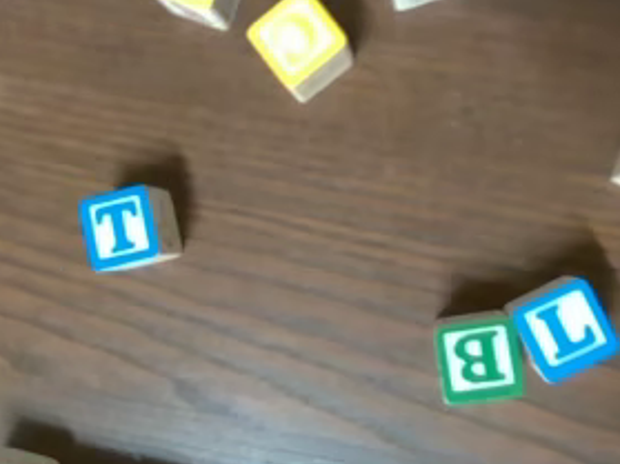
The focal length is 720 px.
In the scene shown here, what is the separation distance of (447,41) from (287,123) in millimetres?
75

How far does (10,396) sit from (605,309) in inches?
10.56

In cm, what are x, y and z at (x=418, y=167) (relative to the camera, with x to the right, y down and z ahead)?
(4.6, -2.7, 30.6)

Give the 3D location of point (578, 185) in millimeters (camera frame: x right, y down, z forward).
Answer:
(110, -19, 297)

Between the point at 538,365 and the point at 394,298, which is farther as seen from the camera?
the point at 394,298

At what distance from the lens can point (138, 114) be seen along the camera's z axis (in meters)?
0.33

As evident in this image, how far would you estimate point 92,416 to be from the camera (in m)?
0.33

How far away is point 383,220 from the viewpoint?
30.8 centimetres

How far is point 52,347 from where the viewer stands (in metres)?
0.33

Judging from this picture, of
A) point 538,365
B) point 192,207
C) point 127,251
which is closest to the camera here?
point 538,365

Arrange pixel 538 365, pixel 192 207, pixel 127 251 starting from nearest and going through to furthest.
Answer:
1. pixel 538 365
2. pixel 127 251
3. pixel 192 207

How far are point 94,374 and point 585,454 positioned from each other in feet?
0.71

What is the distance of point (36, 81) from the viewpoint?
0.34 meters

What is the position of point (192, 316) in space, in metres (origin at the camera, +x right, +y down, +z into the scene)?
(-0.052, 0.038, 0.320)

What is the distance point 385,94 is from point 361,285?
3.21 inches

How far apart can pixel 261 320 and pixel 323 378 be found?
0.04 meters

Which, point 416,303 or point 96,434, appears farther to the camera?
point 96,434

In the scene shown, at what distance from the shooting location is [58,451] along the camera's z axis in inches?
12.91

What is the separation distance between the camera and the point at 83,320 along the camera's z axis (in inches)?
12.90

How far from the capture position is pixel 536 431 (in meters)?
0.29

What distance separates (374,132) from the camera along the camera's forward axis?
310 mm

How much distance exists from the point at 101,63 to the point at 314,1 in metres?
0.11
